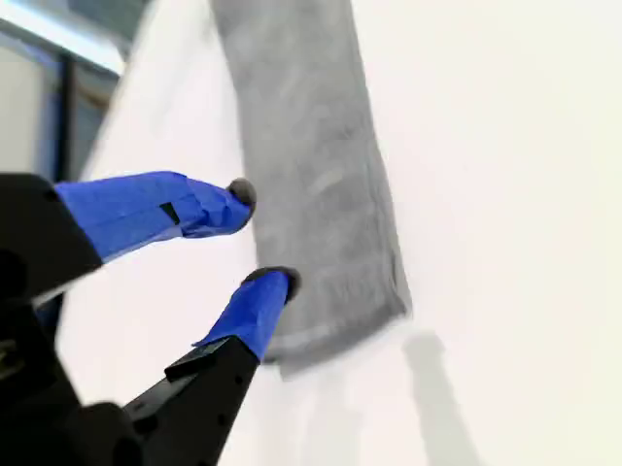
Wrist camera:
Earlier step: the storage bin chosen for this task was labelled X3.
What depth does the camera see the spot at pixel (156, 276) at (cm)?
Roughly 42.8cm
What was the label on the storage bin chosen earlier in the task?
The chosen storage bin was labelled X3.
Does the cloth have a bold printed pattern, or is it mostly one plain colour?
Mostly plain grey
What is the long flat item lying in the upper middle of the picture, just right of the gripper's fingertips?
A folded grey cloth
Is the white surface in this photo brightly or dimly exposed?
It is very brightly exposed, with much of it washed out to plain white.
Say whether the towel @ (311, 194) is located less than 14cm from the camera that shot this. (Y/N)
N
